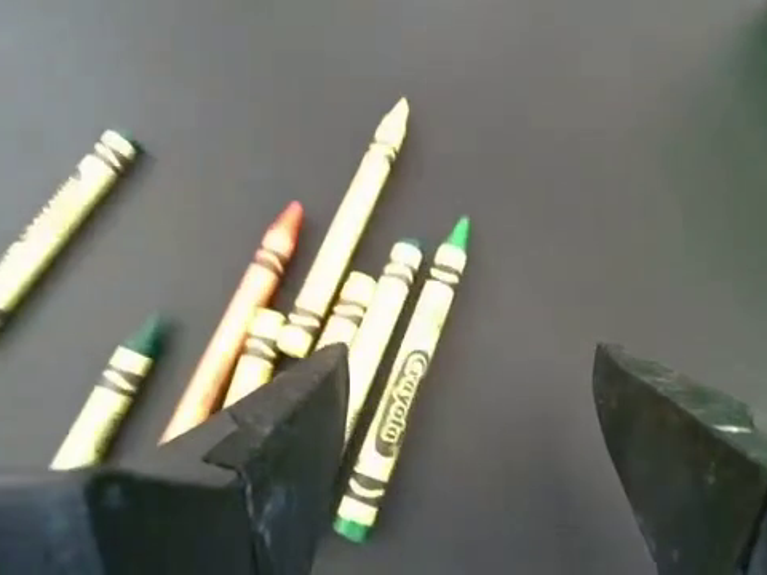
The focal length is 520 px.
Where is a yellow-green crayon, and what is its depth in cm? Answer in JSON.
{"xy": [382, 444], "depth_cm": 13.0}
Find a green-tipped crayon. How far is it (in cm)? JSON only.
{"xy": [83, 448], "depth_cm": 13.3}
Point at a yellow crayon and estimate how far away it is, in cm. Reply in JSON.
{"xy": [350, 221], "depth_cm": 15.7}
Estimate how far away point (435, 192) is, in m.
0.167
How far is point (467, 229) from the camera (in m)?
0.157
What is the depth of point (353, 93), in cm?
18.4
